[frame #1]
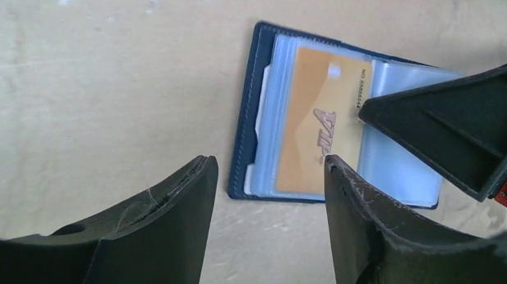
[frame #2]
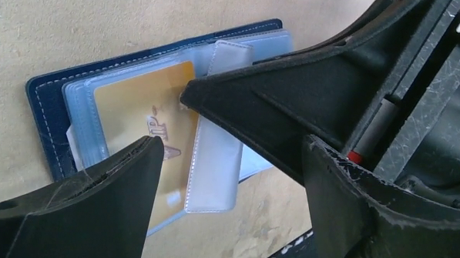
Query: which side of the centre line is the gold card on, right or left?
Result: left
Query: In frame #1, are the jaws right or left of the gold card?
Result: left
